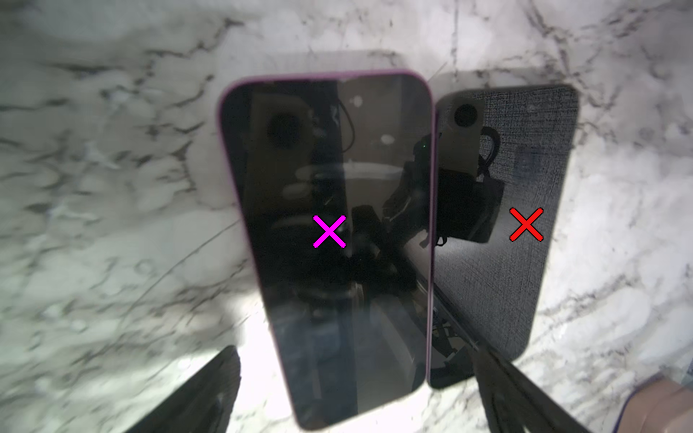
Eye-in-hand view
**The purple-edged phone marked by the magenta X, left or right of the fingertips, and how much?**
0.009 m left

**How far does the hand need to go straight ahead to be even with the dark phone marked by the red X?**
0.045 m

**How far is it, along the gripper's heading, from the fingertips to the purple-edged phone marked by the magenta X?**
0.016 m

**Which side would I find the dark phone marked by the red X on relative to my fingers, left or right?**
Right

